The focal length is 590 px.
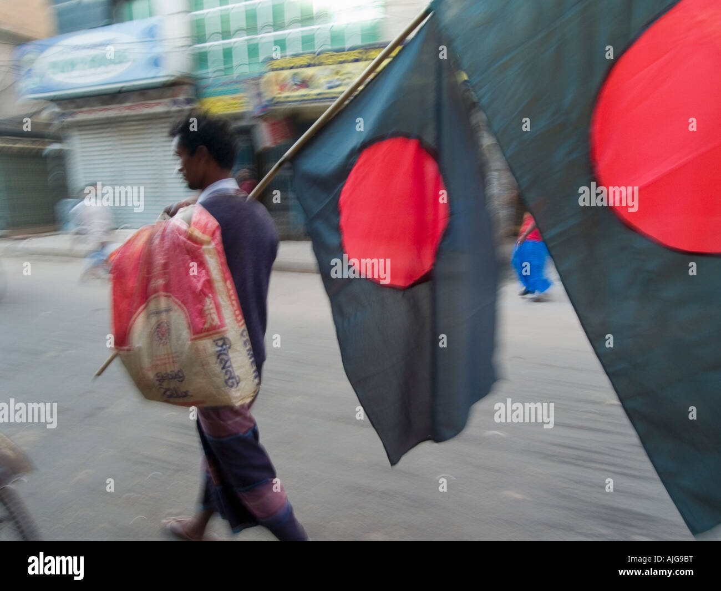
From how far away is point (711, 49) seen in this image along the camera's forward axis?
1.46m

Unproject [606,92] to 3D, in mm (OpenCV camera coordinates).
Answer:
(653, -537, 1569)

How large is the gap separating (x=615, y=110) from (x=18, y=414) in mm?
4395

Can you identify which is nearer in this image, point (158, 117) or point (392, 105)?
point (392, 105)

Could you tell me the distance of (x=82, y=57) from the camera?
1533 cm

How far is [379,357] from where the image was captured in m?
2.09

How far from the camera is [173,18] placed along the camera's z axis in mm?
14016

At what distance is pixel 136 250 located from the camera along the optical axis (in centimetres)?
194

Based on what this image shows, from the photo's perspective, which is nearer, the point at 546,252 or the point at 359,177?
the point at 359,177

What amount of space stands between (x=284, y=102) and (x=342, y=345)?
454 inches

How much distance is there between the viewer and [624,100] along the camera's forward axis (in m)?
1.56

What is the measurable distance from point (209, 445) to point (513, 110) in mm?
1660

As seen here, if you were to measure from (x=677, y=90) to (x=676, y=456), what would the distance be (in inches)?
37.4

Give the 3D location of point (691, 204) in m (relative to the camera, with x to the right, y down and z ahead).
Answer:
(0.84, -0.23, 1.50)

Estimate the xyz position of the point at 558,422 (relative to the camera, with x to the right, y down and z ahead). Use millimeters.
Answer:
(1298, 830, 3885)

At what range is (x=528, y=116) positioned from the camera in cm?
163

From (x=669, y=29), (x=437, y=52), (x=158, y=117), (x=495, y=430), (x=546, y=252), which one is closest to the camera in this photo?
(x=669, y=29)

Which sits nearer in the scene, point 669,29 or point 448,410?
point 669,29

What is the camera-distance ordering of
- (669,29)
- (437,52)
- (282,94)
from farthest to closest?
(282,94) → (437,52) → (669,29)

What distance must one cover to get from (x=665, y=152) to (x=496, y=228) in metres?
0.66

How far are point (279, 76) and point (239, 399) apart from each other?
11951 mm

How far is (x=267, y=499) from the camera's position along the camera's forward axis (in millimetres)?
2246

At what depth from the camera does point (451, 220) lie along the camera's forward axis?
1.95 m
